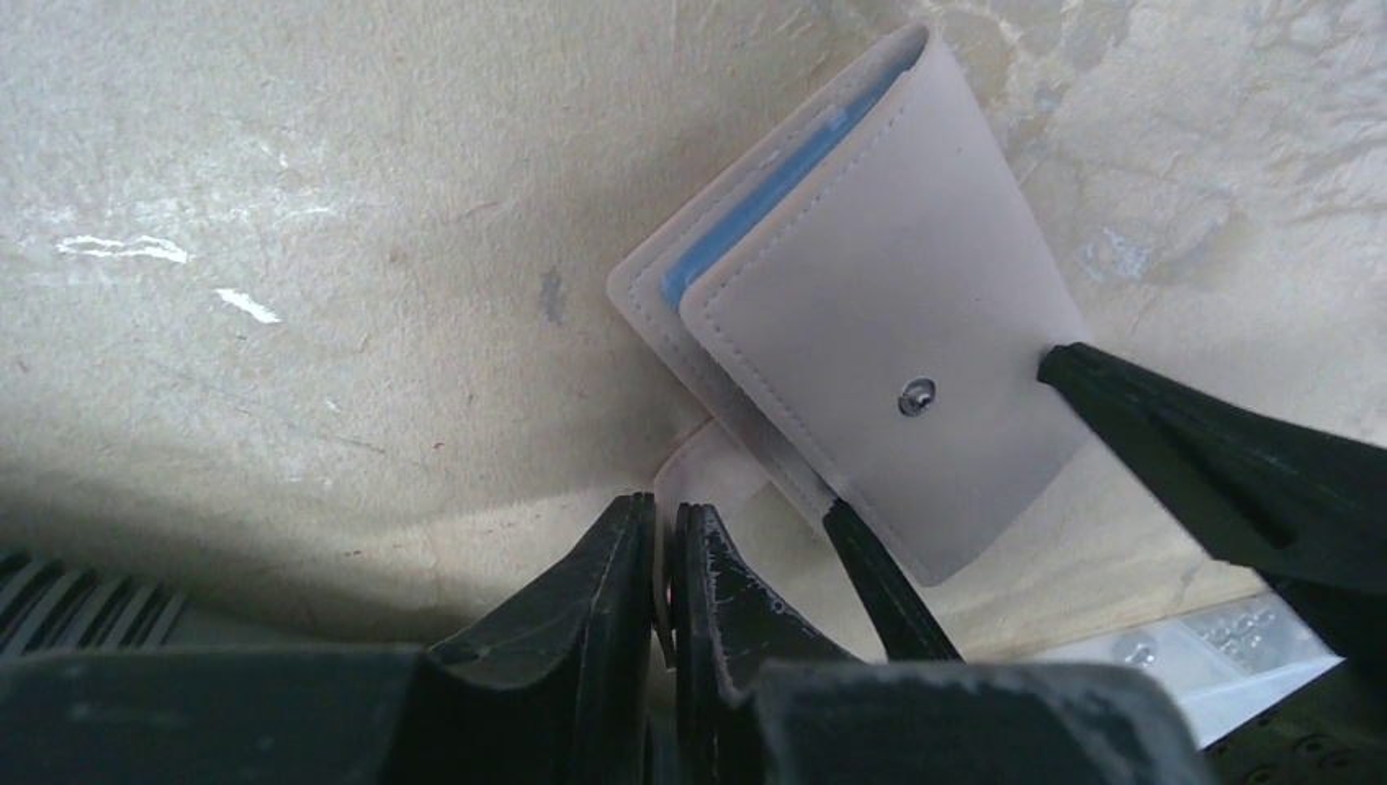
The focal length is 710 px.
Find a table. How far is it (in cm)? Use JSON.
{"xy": [327, 246], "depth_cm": 12.4}
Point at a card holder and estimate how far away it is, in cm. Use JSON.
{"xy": [892, 352], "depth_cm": 14.0}
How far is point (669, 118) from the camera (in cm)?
13.2
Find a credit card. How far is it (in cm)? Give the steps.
Pixel: (769, 205)
Edge pixels: (664, 298), (894, 61)
Apparent size = √((894 − 664)² + (298 − 61)²) = 330 px
Actual size ≈ 6.0 cm
Distance from the camera = focal length × actual size / apparent size = 710 × 6.0 / 330 = 12.9 cm
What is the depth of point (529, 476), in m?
0.153
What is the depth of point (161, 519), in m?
0.134
